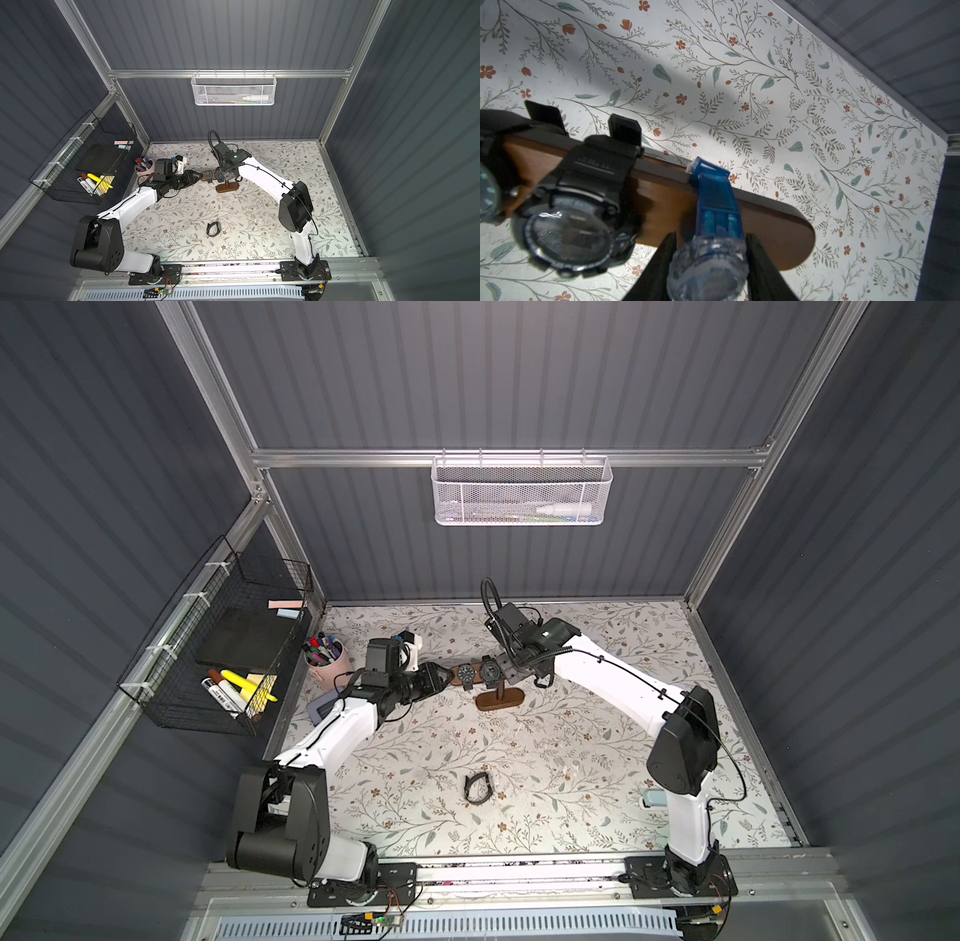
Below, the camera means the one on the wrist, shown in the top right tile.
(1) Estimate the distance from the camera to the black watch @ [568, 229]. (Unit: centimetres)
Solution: Approx. 7.6 centimetres.
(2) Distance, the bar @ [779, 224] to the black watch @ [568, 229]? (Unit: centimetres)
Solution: Approx. 11.6 centimetres.
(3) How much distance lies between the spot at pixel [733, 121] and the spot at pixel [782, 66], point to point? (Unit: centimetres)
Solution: Approx. 13.8 centimetres.
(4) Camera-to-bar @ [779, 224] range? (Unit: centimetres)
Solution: Approx. 11.2 centimetres.
